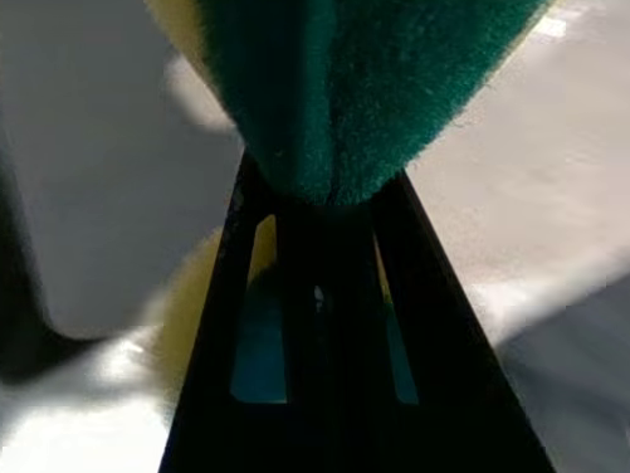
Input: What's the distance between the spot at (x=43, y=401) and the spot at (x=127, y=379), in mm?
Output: ~45 mm.
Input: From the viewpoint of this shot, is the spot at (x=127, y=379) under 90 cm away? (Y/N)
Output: Y.
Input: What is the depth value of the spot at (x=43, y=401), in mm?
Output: ~425 mm.
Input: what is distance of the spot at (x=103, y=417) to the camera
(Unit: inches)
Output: ~17.1 in.
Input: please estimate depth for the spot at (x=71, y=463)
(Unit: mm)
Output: ~430 mm.
